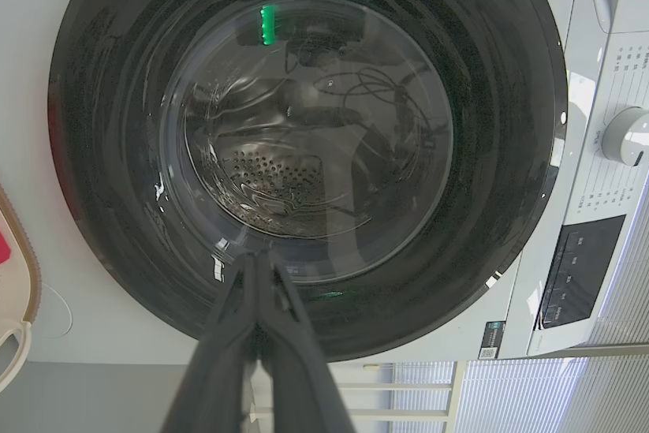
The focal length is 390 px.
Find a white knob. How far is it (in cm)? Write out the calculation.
Position in the image: (635, 132)
Endpoints: (625, 163), (643, 109)
Size in the image = √((643 - 625)² + (163 - 109)²) = 57 px
Actual size ≈ 4.7 cm
Distance = focal length · actual size / size in the image = 390 · 4.7 / 57 = 32.2 cm
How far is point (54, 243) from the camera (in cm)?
44.7
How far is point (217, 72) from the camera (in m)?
0.366
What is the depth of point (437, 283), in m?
0.387
